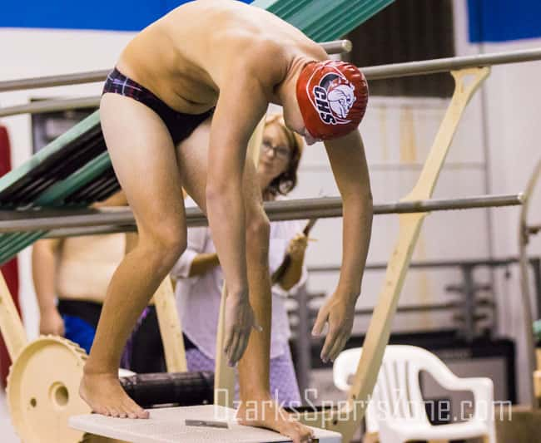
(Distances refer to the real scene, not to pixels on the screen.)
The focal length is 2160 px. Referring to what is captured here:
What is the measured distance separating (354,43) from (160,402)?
11.5 metres

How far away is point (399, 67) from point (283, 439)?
5.33 feet

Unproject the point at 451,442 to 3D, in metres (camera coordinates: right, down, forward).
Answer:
(1.03, 1.25, 12.24)

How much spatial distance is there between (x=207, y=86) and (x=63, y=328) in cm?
333

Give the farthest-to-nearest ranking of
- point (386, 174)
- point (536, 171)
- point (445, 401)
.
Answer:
point (386, 174), point (445, 401), point (536, 171)

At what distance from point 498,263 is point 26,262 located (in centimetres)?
598

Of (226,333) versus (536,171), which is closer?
(226,333)

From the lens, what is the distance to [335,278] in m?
16.9

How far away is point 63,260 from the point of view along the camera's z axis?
8523mm

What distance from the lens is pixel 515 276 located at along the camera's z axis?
17.7m

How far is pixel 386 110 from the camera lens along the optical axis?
1772 cm

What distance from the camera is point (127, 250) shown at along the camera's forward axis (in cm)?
782

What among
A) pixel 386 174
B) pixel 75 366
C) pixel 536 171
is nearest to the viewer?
pixel 75 366

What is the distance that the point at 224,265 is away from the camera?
4449 millimetres

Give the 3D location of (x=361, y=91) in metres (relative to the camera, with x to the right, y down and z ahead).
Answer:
(0.19, -0.27, 4.55)

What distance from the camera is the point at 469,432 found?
9047mm

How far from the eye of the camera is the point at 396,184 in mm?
17578

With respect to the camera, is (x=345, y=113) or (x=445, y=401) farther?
(x=445, y=401)

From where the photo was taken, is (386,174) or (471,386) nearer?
(471,386)

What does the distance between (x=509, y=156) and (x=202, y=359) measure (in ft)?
36.5

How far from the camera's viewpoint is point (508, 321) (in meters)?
17.7

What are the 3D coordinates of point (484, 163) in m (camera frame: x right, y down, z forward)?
(1.80, -0.49, 18.16)

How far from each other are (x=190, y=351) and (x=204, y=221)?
102cm
